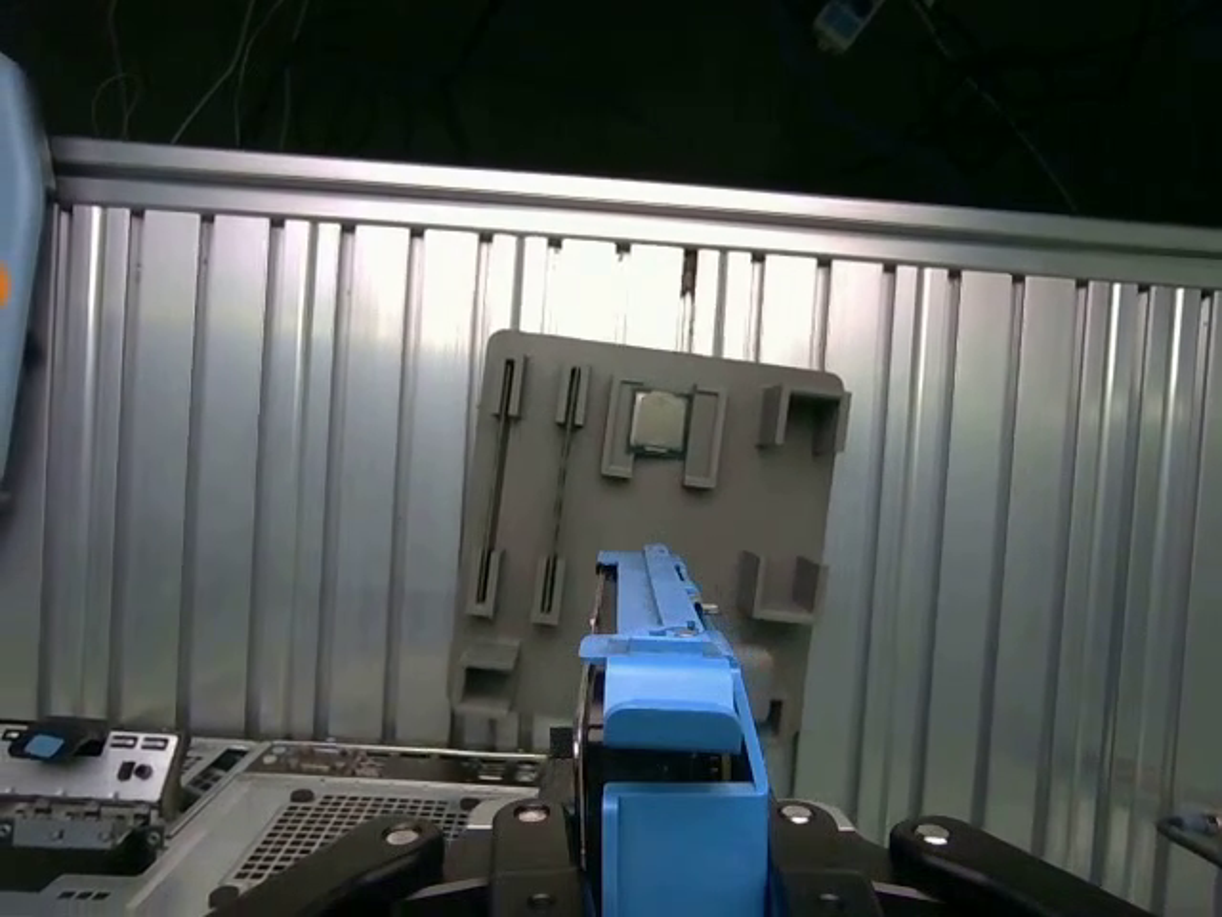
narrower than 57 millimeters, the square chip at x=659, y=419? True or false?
true
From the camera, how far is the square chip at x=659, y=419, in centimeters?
42.5 centimeters
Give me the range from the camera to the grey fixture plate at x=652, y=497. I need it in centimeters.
43.3 centimeters
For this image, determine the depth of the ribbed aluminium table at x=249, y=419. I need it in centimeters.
43.0 centimeters
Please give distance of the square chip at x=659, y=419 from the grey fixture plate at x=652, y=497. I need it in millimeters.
45 millimeters
